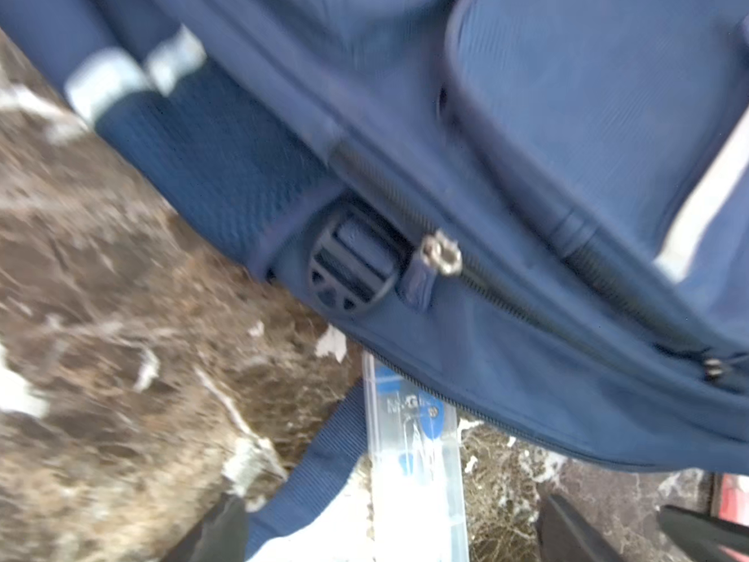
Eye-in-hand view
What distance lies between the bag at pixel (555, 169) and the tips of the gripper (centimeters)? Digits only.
10.0
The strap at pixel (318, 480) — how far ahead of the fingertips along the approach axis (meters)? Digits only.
0.052
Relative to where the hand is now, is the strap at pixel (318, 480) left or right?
left
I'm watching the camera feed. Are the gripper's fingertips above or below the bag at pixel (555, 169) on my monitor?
below
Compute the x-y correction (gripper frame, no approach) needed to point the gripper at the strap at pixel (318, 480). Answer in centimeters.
2.9 to the left and 5.0 down
